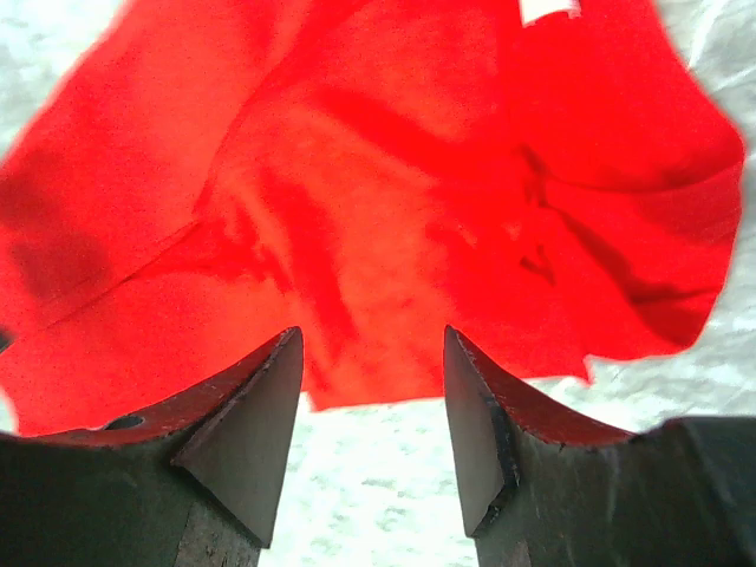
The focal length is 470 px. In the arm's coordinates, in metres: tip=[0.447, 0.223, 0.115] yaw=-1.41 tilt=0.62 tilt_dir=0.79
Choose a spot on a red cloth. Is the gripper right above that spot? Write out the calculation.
Red cloth: pixel (373, 174)
Where the gripper would land: (451, 253)
Gap right in the image ≈ -0.042 m
Gap up in the image ≈ 0.035 m
Image right, in the arm's axes = (cos(yaw), sin(yaw)) = (cos(-1.41), sin(-1.41)) = (0.160, -0.987)
Image up, in the arm's axes = (-sin(yaw), cos(yaw)) = (0.987, 0.160)
Move = gap right · image right + gap up · image up = -0.042 · (0.160, -0.987) + 0.035 · (0.987, 0.160) = (0.028, 0.047) m
Goal = tip + move = (0.447, 0.223) + (0.028, 0.047) = (0.475, 0.270) m
Distance to move = √(0.028² + 0.047²) = 0.055 m
Lined up (within 0.02 m)? 0.055 ≥ 0.02, so no
